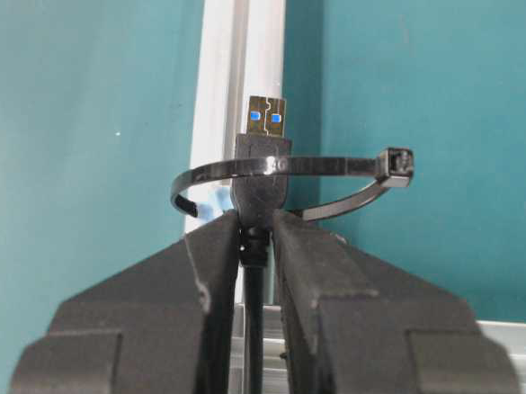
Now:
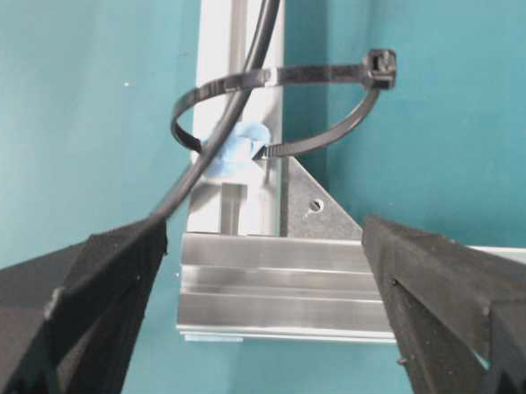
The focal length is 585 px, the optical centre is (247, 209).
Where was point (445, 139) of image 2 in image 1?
[437, 203]
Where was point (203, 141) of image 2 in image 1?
[201, 206]
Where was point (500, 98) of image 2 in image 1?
[491, 163]
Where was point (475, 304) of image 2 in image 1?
on the gripper
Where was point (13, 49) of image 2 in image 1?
[2, 92]
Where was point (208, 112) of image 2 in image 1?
hidden
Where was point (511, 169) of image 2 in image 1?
[500, 235]
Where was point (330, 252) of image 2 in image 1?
hidden
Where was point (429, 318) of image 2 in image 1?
on the gripper
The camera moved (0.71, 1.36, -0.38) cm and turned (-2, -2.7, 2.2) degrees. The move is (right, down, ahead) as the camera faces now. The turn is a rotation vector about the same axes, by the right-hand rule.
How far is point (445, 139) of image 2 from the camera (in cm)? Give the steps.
In image 1: (437, 203)
Lens distortion: small
With the camera's turn undone = (437, 203) rotated by (2, 2.7, -2.2) degrees = (467, 174)
Disparity in y = 174 - 139 = 35 px
Pixels from centre = 174 - 209 = -35 px
Depth = (focal length * move down - pixels from centre * move ahead) / disparity = (585 * 1.36 - (-35) * (-0.38)) / 35 = (795.6 - 13.3) / 35 = 782.3 / 35 = 22.4 cm
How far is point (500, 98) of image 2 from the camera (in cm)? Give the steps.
In image 1: (491, 163)
Lens distortion: small
With the camera's turn undone = (491, 163) rotated by (2, 2.7, -2.2) degrees = (523, 131)
Disparity in y = 131 - 98 = 33 px
Pixels from centre = 131 - 209 = -78 px
Depth = (focal length * move down - pixels from centre * move ahead) / disparity = (585 * 1.36 - (-78) * (-0.38)) / 33 = (795.6 - 29.64) / 33 = 765.96 / 33 = 23.2 cm
